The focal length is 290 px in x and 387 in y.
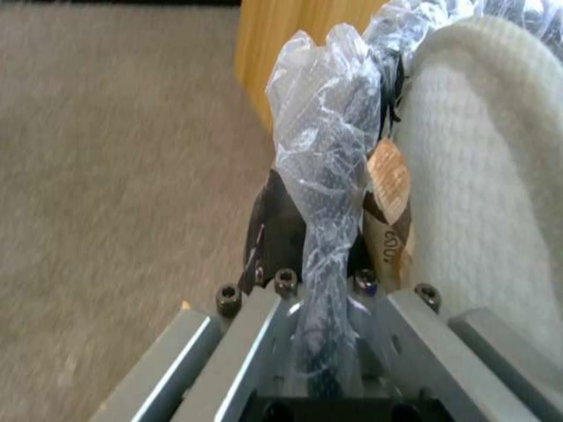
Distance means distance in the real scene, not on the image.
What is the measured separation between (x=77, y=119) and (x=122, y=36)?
9.57 inches

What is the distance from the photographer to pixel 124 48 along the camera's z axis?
0.641 meters

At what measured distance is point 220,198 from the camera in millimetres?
502

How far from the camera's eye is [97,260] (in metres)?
0.389

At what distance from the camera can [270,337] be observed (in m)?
0.086

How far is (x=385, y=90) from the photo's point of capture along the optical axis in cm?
12.6

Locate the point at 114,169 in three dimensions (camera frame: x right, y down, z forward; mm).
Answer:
(-274, -55, 471)

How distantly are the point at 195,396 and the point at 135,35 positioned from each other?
0.775 metres

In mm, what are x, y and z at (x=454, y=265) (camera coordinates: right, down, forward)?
(70, 16, 115)

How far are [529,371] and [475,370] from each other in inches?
0.57

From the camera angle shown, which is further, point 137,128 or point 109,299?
point 137,128

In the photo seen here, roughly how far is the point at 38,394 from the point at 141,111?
388 mm

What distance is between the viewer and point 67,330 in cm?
33.9

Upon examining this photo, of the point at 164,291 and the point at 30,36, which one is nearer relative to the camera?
the point at 164,291

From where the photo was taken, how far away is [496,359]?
0.241 ft

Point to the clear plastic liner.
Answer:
(325,175)

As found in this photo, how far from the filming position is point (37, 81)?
519mm

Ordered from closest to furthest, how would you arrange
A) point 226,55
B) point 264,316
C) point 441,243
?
point 264,316 < point 441,243 < point 226,55
